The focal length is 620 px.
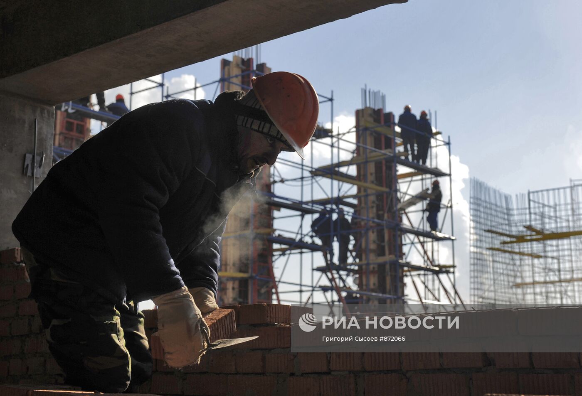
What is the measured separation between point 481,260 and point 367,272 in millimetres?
9598

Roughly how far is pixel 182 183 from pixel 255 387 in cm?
143

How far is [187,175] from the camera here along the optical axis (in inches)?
92.7

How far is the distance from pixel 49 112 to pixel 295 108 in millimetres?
2968

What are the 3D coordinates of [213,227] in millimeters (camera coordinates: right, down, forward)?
(-328, 124, 2625)

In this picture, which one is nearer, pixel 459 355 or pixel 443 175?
pixel 459 355

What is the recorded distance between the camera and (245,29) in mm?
3332

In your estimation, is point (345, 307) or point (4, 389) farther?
point (345, 307)

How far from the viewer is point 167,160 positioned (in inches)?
86.5

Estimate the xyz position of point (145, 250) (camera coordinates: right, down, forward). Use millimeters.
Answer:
(-483, 175, 2051)

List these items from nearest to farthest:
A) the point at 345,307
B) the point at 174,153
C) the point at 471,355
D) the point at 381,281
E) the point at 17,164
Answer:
1. the point at 174,153
2. the point at 471,355
3. the point at 17,164
4. the point at 345,307
5. the point at 381,281

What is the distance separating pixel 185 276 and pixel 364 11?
152 cm

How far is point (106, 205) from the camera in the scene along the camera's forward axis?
2.12 m

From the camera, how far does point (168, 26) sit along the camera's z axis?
3.32m

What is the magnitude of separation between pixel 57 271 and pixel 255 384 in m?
1.35

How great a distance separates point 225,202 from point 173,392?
5.31 ft

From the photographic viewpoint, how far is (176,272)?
2.11m

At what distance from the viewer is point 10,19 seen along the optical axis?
13.8 ft

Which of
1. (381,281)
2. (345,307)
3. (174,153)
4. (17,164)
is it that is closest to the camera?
(174,153)

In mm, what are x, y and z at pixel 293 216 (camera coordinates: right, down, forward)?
(59, 480, 15836)

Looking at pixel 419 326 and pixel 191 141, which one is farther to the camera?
pixel 419 326

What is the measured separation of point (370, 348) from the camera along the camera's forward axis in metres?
3.03

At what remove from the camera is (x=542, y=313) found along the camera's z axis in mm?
2617
